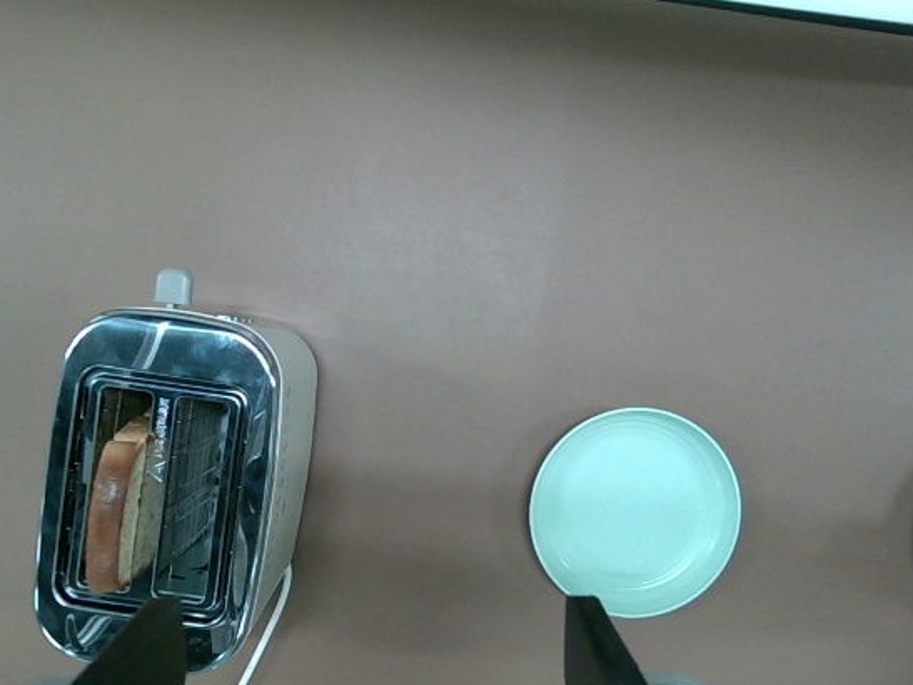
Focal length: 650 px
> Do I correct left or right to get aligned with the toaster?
left
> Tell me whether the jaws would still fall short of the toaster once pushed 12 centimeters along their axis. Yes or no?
Yes
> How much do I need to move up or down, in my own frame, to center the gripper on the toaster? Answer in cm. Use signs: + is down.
-2.4
